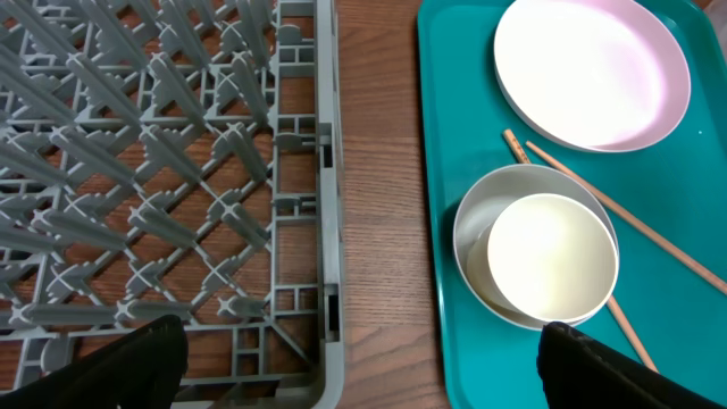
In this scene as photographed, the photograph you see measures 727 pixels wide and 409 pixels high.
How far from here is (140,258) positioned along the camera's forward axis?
28.1 centimetres

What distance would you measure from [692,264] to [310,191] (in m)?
0.33

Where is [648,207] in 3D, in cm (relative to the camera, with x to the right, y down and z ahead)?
(25.1, 0.1, 32.4)

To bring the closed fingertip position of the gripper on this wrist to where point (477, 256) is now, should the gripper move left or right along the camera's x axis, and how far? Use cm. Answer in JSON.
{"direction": "right", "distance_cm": 7.5}

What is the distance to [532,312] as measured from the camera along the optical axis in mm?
206

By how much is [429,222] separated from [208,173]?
0.19 metres

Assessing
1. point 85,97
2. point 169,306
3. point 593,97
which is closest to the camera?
point 169,306

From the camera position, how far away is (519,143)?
32.9cm

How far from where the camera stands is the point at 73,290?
25.9 centimetres

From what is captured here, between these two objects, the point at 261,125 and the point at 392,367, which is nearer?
the point at 392,367

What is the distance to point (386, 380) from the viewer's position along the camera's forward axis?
274mm

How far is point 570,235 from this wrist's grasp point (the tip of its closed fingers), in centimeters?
17.7

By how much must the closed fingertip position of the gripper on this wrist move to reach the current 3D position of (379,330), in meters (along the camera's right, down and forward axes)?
(0.013, 0.062, 0.189)

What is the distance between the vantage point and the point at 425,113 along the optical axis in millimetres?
325

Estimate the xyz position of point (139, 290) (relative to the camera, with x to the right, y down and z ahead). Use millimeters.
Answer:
(-164, 61, 266)

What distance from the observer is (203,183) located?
0.973 feet

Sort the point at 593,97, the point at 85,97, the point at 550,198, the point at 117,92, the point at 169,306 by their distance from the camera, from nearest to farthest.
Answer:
1. the point at 550,198
2. the point at 169,306
3. the point at 117,92
4. the point at 85,97
5. the point at 593,97

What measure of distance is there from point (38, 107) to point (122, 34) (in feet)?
0.27

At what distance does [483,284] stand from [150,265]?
230mm

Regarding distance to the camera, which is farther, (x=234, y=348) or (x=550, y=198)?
(x=234, y=348)

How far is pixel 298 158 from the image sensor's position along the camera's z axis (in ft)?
1.03

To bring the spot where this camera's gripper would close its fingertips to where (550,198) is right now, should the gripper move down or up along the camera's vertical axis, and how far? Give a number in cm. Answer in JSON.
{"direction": "up", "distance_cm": 3.8}

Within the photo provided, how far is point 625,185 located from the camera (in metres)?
0.33

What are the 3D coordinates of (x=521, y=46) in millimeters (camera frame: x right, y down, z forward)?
(154, -157, 359)

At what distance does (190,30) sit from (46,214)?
0.527 feet

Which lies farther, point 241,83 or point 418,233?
point 418,233

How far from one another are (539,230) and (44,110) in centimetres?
36.1
